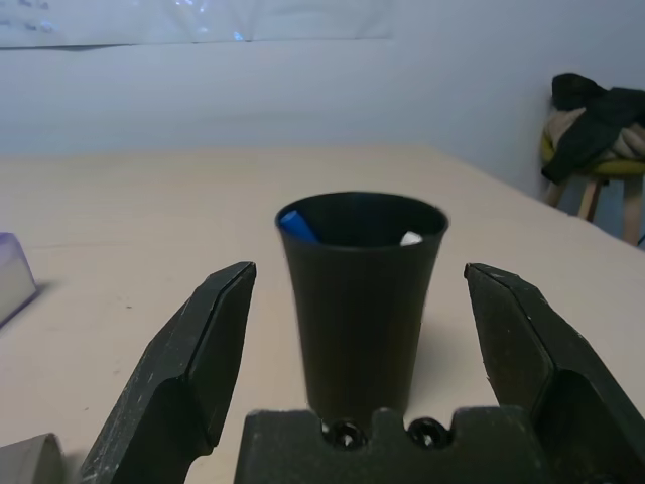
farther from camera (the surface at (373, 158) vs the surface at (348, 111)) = The surface at (348, 111).
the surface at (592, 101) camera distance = 124.7 cm.
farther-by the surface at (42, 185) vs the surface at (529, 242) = 28.7 cm.
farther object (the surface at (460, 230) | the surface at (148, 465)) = The surface at (460, 230).
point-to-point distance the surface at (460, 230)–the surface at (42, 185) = 73.8 cm.
